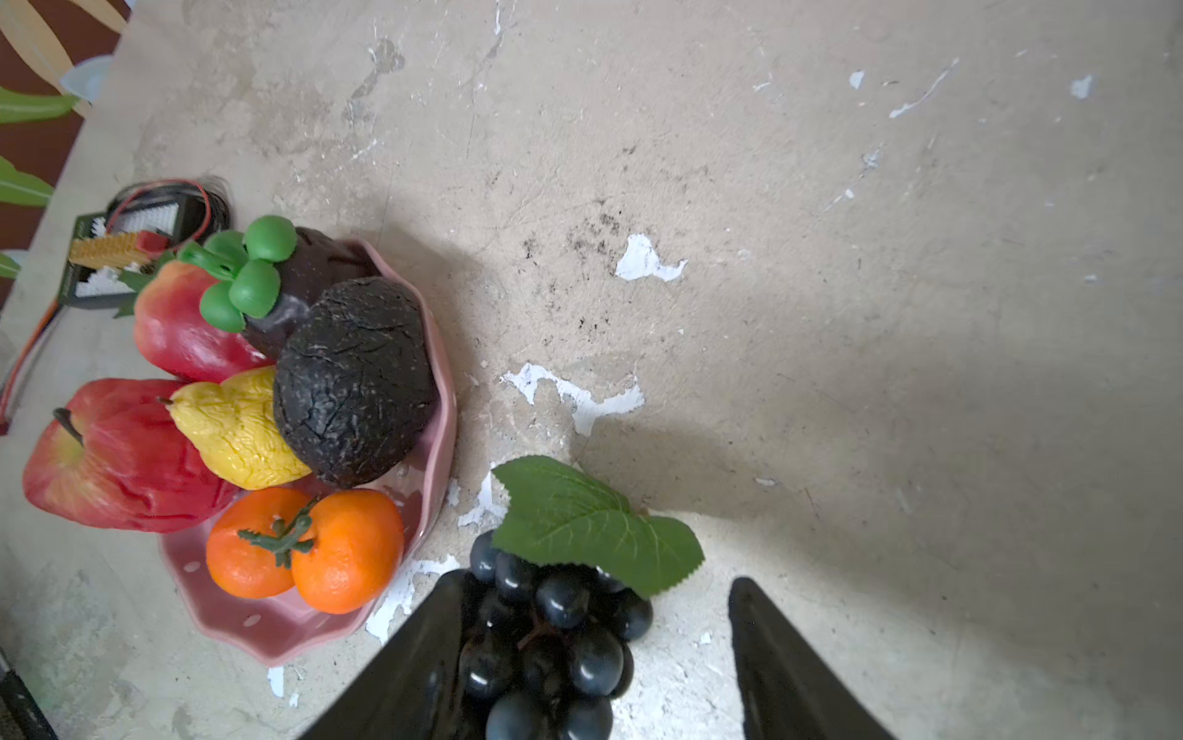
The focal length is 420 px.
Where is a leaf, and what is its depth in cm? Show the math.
Location: (569, 520)
Opposite edges: (510, 496), (688, 575)
Apparent size = √((688 − 510)² + (575 − 496)²) = 195 px
Real size ≈ 6.0 cm
Distance from the camera = focal length × real size ÷ apparent size = 420 × 6.0 ÷ 195 = 12.9 cm
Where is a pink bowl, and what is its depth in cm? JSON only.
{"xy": [277, 625], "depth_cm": 20.4}
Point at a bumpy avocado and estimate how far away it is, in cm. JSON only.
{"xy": [355, 386], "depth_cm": 15.4}
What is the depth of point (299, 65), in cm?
29.5
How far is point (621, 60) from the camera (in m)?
0.21
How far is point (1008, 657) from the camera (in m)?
0.13
